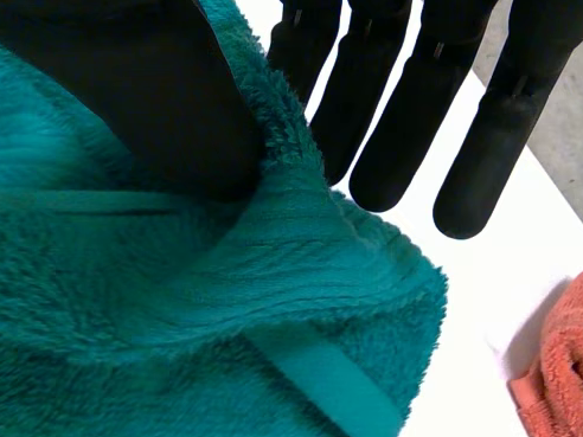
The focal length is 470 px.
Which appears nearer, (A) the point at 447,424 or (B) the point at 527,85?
(B) the point at 527,85

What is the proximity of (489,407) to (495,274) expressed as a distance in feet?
0.366

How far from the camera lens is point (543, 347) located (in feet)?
0.819

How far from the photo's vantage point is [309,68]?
0.128m

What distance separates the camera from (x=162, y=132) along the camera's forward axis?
2.71 inches

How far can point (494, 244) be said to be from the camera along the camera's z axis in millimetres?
349

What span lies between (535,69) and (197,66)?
0.086 m

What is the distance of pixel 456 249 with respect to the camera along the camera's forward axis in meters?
0.307

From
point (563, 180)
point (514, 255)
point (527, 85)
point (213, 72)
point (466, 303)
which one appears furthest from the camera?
point (563, 180)

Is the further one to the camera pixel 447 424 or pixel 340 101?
pixel 447 424

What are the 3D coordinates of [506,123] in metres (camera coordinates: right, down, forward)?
(0.053, -0.023, 0.113)

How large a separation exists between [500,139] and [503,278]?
24.5 cm

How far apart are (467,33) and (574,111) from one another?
1.714 ft

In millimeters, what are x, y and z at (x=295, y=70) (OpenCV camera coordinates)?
(1, -40, 126)

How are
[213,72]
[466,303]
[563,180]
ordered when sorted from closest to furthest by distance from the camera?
[213,72]
[466,303]
[563,180]

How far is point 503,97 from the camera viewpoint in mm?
113

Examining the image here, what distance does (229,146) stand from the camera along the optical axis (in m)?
0.077

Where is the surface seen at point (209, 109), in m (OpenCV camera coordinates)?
(-0.012, -0.016, 0.069)

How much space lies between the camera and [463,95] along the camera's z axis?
0.506m

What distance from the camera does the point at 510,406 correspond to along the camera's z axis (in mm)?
253

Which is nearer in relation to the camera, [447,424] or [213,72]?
[213,72]
